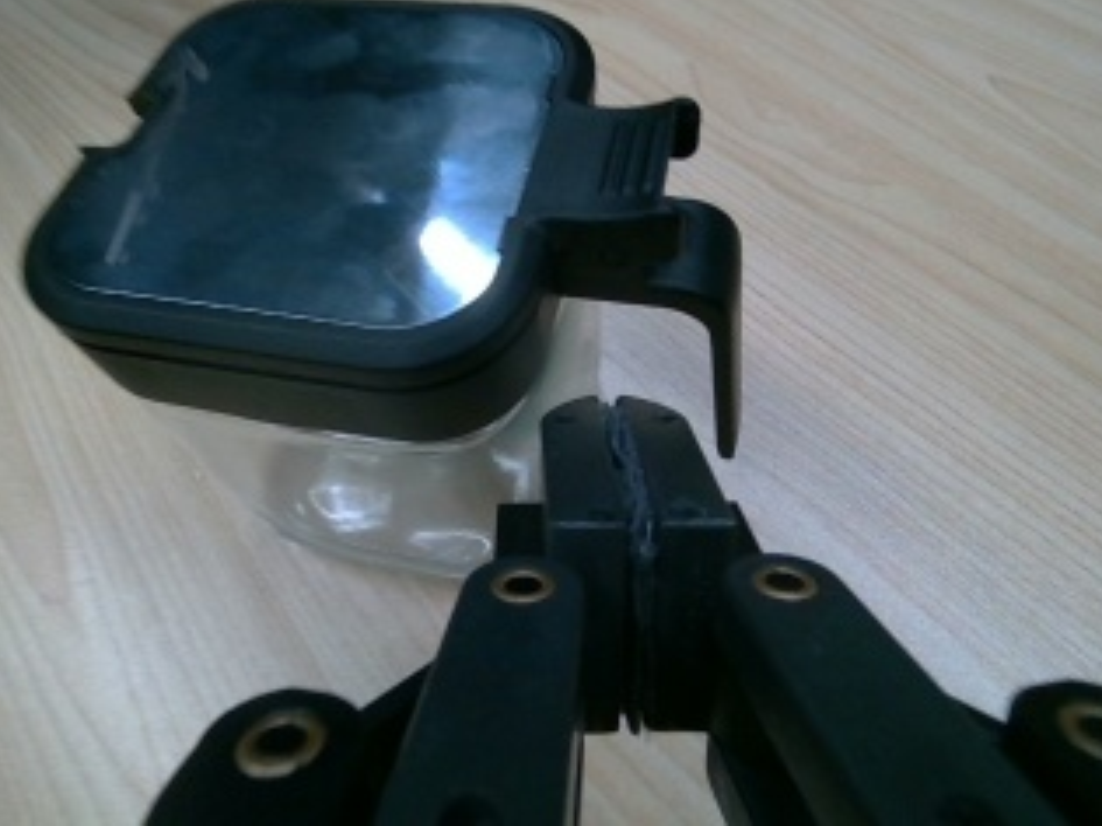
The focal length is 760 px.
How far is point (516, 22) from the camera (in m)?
0.12
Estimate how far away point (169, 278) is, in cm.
9.9
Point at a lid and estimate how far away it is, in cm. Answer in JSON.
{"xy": [372, 183], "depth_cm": 10.5}
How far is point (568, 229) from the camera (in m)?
0.10
